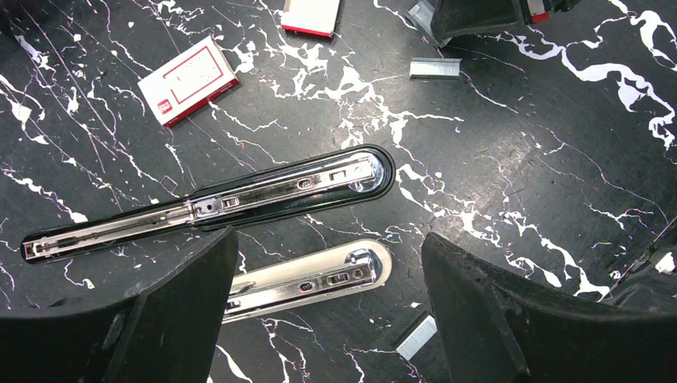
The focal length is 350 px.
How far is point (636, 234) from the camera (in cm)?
24.0
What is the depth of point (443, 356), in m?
0.26
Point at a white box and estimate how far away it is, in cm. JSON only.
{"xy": [189, 81], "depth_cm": 26.2}
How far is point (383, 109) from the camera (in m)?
0.26
